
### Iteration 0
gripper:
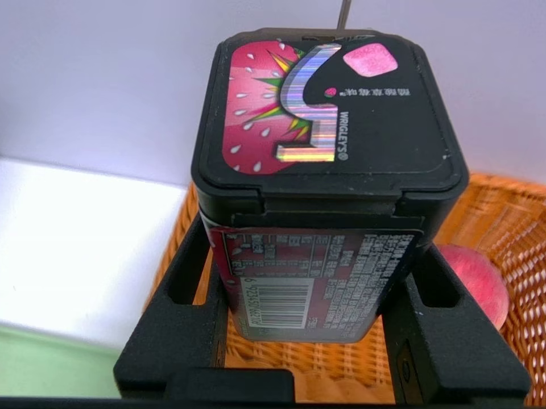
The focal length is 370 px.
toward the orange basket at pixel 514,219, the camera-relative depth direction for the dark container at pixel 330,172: farther
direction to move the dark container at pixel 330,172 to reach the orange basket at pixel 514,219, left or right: right

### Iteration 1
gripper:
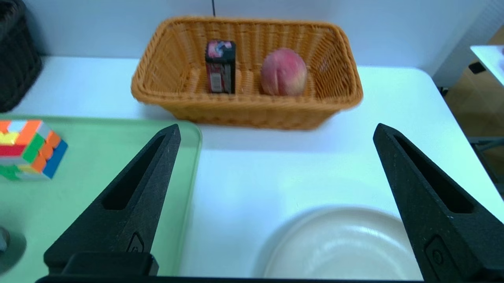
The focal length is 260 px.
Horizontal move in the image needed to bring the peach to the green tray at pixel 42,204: left.
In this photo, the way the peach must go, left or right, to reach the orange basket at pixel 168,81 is left.
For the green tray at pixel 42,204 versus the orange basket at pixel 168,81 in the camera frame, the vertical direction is down.
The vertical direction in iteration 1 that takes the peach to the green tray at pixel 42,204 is down.
